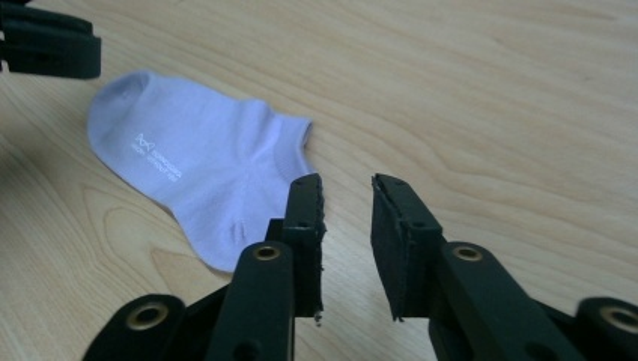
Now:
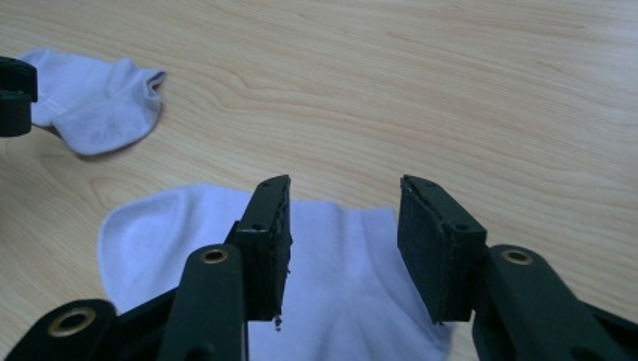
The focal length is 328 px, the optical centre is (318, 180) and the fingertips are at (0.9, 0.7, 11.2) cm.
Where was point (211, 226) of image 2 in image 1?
out of view
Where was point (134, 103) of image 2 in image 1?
[280, 177]
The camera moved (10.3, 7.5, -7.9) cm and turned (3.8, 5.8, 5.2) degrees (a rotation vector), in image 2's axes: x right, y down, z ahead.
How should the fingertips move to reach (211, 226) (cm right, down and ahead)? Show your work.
Same point in image 1: out of view, so can't triangulate
Estimated depth ≈ 18.1 cm
Right of the camera = (x − centre x) × depth ÷ focal length = (211 − 318) × 18.1 ÷ 328 = -5.9 cm
Down from the camera = (y − centre y) × depth ÷ focal length = (226 − 180) × 18.1 ÷ 328 = 2.5 cm
From the fingertips = (right, down, depth) − fingertips = (-5.9, 2.5, 18.1) − (0.9, 0.7, 11.2) = (-6.8, 1.8, 6.9) cm
Between the fingers? no
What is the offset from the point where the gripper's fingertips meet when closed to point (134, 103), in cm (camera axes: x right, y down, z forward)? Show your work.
Same point in image 1: (280, 177)
Lens distortion: small
Corrected for the turn = (280, 177) rotated by (-3.8, -5.8, -5.2) degrees = (247, 204)
Disparity in x = 247 − 134 = 113 px
Pixels from centre = 247 − 318 = -71 px
Depth = (focal length × move right − pixels from centre × move ahead) ÷ disparity = (328 × 10.3 − (-71) × (-7.9)) ÷ 113 = (3378.4 − 560.9) ÷ 113 = 2817.5 ÷ 113 = 24.9 cm
Right of the camera = (x − centre x) × depth ÷ focal length = (134 − 318) × 24.9 ÷ 328 = -14.0 cm
Down from the camera = (y − centre y) × depth ÷ focal length = (103 − 180) × 24.9 ÷ 328 = -5.8 cm
From the fingertips = (right, down, depth) − fingertips = (-14.0, -5.8, 24.9) − (0.9, 0.7, 11.2) = (-14.9, -6.5, 13.7) cm
Between the fingers? no
